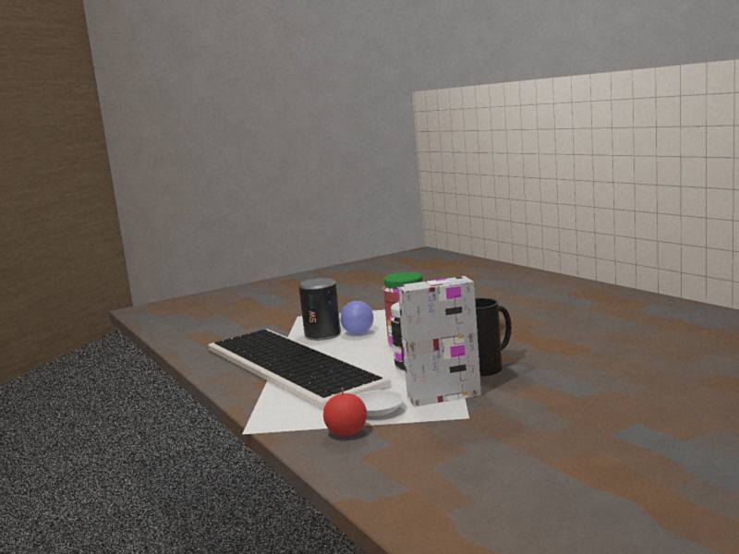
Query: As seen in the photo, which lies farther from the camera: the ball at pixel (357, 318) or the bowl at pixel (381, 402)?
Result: the ball
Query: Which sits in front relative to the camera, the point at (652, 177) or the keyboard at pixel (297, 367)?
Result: the keyboard at pixel (297, 367)
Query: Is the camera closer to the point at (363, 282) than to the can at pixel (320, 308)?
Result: no
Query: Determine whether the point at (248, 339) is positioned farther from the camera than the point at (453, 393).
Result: yes
